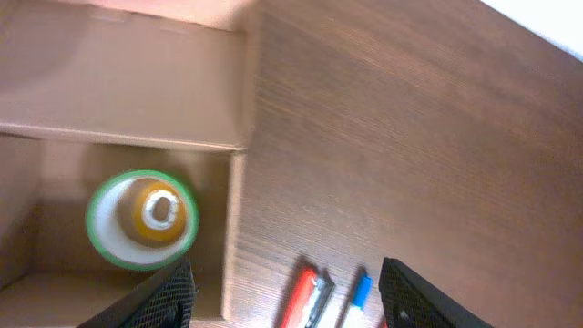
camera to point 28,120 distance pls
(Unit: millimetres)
201 mm

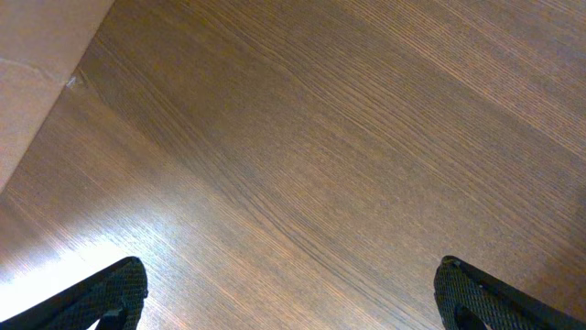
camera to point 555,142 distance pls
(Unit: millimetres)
320 mm

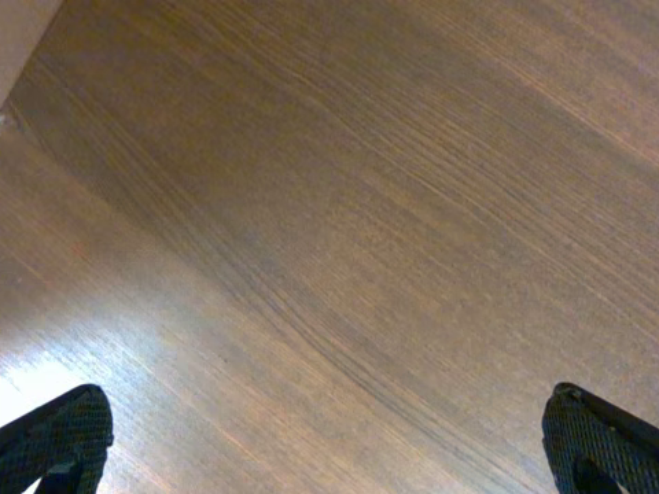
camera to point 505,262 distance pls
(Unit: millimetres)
345 mm

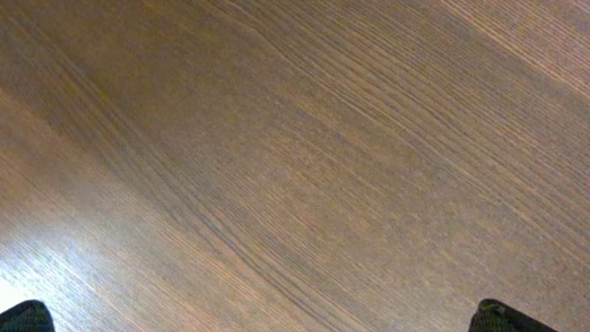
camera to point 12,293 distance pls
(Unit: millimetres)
397 mm

